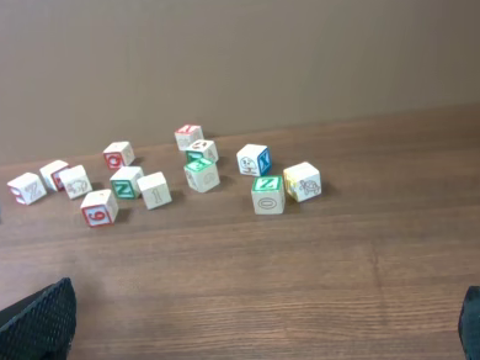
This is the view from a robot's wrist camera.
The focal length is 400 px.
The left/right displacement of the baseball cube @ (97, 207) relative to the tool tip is 0.196 meters to the left.
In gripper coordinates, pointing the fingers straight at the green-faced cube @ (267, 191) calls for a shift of 0.002 meters to the left and 0.135 meters down.
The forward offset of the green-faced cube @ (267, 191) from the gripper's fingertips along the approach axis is 0.299 meters.
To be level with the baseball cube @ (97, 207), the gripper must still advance 0.316 meters.
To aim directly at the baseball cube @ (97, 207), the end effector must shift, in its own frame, down.
